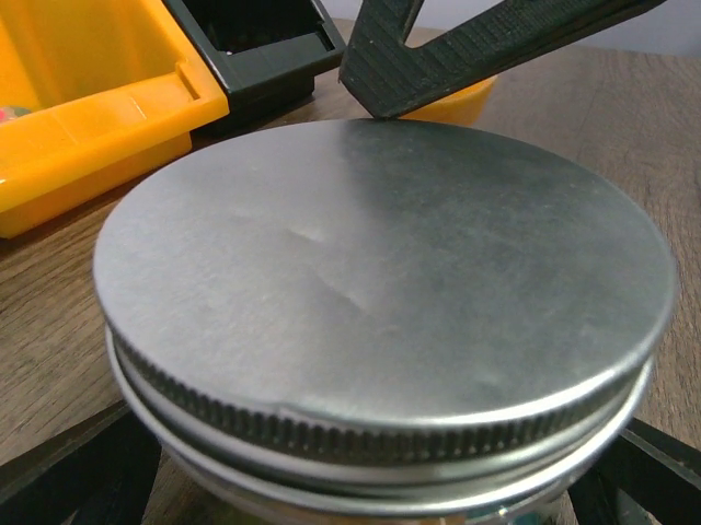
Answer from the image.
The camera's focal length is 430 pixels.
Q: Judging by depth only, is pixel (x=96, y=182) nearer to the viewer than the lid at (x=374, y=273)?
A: No
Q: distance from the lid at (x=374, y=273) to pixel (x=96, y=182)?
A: 17.9 centimeters
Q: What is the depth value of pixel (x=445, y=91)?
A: 9.1 centimeters
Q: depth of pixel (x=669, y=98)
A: 31.1 centimeters
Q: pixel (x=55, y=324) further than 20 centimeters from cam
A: No
